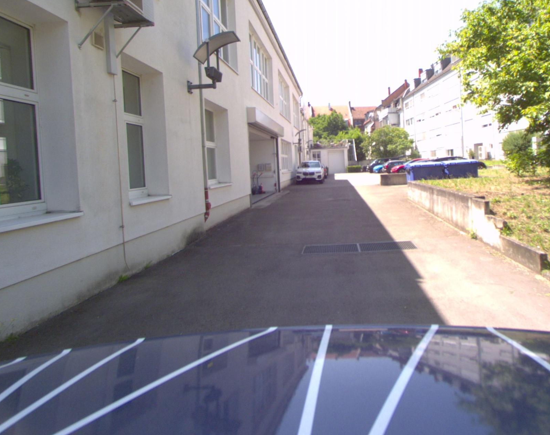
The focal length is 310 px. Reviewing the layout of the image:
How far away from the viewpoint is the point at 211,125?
9.65m

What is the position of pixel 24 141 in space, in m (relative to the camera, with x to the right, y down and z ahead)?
(-2.80, -0.90, 4.06)

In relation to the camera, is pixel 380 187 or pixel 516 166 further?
pixel 380 187

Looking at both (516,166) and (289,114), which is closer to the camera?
(516,166)

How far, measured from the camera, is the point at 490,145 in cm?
2846

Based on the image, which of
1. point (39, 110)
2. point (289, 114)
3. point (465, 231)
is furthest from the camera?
point (289, 114)

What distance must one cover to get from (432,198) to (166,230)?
20.7ft

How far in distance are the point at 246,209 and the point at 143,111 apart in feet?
20.4

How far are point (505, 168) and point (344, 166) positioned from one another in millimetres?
37844

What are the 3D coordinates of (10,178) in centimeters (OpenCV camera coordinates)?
(-301, -49, 423)

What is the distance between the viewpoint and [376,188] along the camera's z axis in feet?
53.9

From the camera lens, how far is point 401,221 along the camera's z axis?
26.1ft

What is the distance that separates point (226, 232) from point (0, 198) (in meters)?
5.00

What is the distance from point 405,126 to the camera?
53.0 metres

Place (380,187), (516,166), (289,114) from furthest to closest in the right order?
1. (289,114)
2. (380,187)
3. (516,166)

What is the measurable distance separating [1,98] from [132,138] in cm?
205

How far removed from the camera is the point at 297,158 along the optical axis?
26952 mm

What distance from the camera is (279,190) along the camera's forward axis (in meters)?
18.3

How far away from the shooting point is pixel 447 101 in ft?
119

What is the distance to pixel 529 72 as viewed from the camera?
4.74 meters

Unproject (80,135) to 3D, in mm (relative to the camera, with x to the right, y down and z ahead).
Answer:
(-2340, -1036, 4233)

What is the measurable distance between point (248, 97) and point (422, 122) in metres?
42.6
